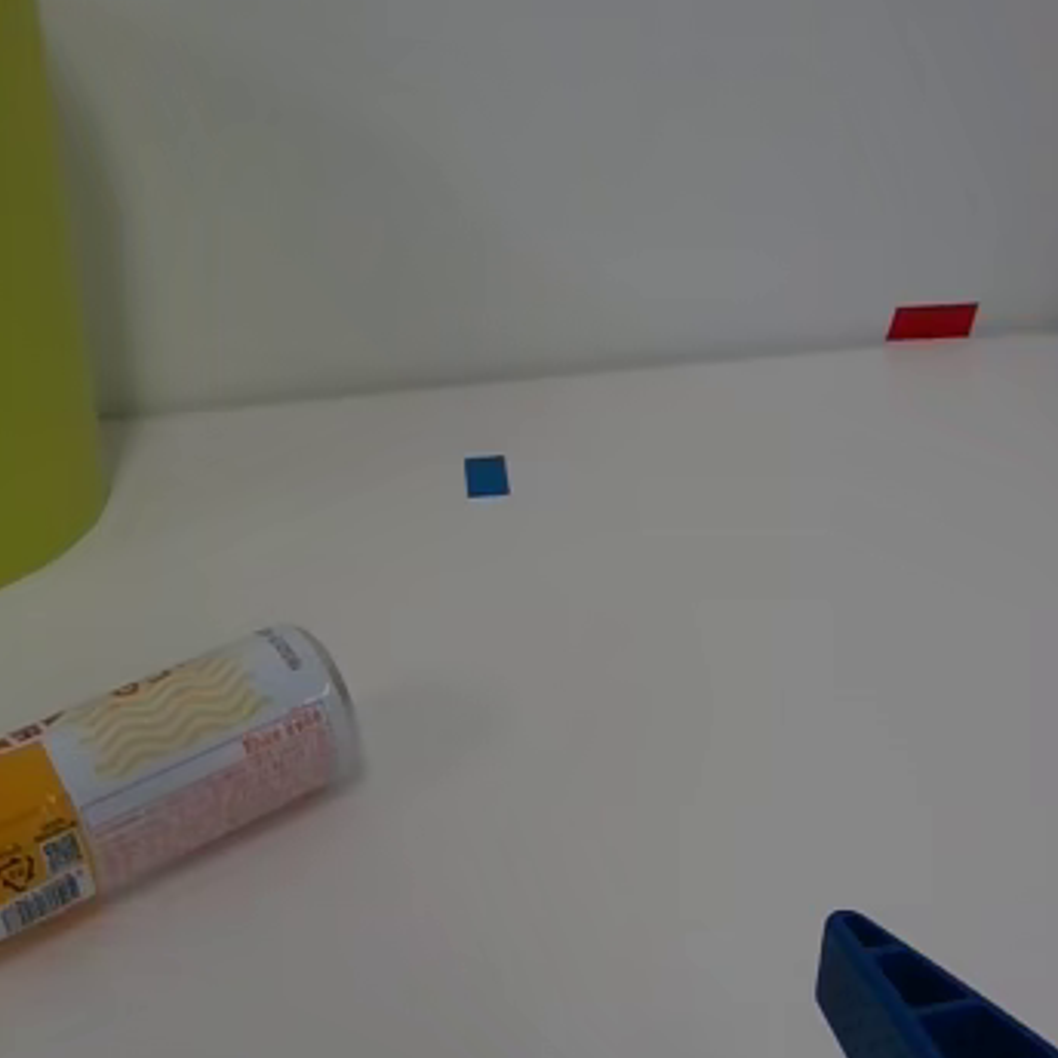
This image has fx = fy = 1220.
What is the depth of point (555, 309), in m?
0.62
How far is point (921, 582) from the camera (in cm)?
45.5
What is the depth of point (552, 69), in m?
0.56
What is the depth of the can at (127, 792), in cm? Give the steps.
Real size ≈ 5.2 cm
Edge pixels: (86, 705), (163, 869)
Apparent size = √((163 − 86)² + (869 − 705)²) = 181 px
Distance from the camera = focal length × real size ÷ apparent size = 1220 × 5.2 ÷ 181 = 35.0 cm
